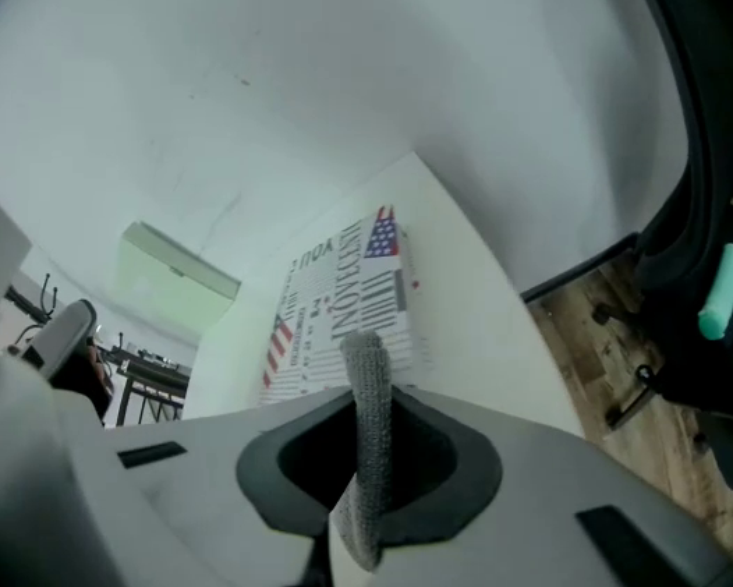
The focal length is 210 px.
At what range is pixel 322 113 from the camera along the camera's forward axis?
252 mm

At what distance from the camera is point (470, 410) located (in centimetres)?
7.5

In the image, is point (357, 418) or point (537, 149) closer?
point (357, 418)

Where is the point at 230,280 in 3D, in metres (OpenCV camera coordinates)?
(-0.365, -0.032, 0.515)

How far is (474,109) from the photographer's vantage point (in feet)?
0.784

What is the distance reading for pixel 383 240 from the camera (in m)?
0.179

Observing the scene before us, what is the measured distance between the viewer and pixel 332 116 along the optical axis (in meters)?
0.256

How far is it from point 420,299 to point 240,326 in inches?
15.44

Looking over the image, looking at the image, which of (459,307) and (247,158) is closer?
(459,307)

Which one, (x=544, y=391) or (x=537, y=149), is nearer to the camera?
(x=544, y=391)

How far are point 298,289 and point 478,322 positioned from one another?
0.613 ft

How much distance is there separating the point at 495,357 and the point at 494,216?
1.293 feet

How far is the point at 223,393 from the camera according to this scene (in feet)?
1.093

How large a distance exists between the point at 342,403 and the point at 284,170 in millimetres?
369

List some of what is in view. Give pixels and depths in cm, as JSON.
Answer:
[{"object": "grey cloth", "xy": [372, 416], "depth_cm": 8.5}, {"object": "book", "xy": [339, 313], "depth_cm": 17.3}]

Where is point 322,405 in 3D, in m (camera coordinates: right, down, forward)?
(-0.019, 0.047, 0.084)

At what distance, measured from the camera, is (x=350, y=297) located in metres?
0.173

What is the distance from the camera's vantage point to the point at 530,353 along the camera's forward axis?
102 mm
